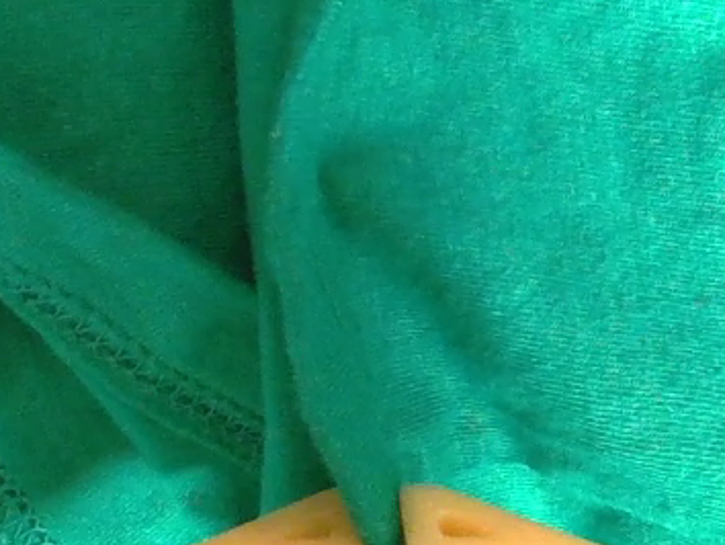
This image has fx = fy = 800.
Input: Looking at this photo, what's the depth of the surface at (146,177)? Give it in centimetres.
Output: 9.6cm
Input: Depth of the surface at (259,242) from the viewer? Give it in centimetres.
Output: 9.4cm
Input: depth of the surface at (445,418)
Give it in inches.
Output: 4.0in
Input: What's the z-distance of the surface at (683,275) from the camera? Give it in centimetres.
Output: 10.2cm
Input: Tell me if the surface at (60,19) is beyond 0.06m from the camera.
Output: yes
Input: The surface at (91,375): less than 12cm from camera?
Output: yes
